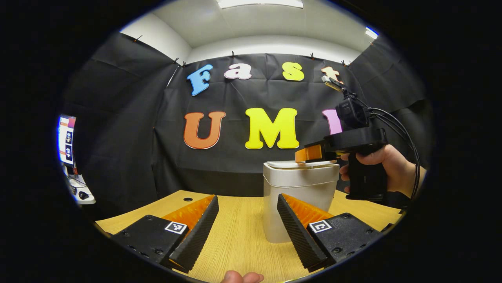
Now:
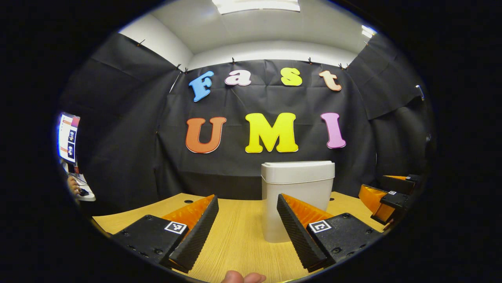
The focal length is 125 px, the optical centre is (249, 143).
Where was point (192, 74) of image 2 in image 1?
[190, 68]
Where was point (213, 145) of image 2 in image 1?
[212, 140]
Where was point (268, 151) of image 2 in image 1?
[268, 147]
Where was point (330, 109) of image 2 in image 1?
[332, 105]
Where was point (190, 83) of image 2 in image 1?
[188, 77]
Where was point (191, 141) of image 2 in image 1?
[189, 136]
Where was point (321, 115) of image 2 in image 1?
[323, 112]
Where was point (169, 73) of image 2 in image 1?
[166, 67]
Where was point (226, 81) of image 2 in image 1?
[226, 74]
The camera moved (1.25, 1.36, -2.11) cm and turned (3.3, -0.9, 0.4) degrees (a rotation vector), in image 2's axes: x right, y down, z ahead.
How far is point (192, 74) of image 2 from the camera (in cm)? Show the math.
Same point in image 1: (190, 68)
Lens distortion: too large to triangulate
Depth by eye: about 88.8 cm
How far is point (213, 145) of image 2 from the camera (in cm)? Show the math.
Same point in image 1: (212, 140)
Lens distortion: small
Without the rotation = (212, 140) rotated by (-3.3, 0.9, -0.4) degrees = (214, 147)
Disparity in y = 147 - 145 = 2 px, too small to triangulate
Depth by eye: about 77.8 cm
